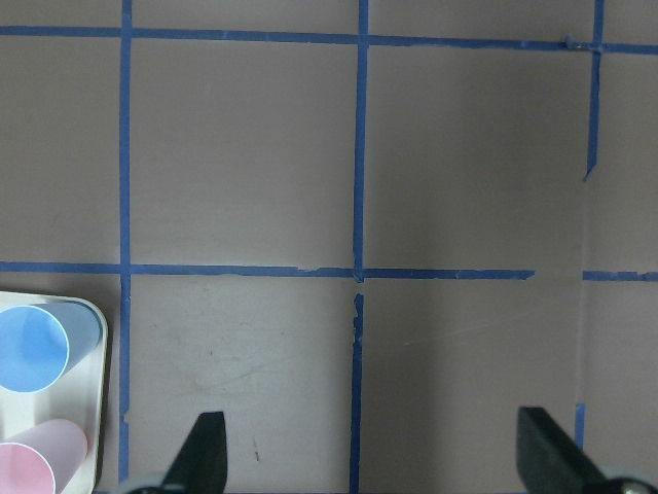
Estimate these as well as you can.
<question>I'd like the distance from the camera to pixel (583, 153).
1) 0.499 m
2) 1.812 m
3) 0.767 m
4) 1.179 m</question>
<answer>1</answer>
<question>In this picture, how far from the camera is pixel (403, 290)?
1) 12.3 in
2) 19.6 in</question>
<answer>2</answer>
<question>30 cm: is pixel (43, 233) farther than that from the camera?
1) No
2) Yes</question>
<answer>2</answer>
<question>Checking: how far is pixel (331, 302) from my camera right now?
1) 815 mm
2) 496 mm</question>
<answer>2</answer>
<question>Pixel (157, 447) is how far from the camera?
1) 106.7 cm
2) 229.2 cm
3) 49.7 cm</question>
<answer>3</answer>
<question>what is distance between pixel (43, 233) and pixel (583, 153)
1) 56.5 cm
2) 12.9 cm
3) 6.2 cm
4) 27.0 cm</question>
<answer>1</answer>
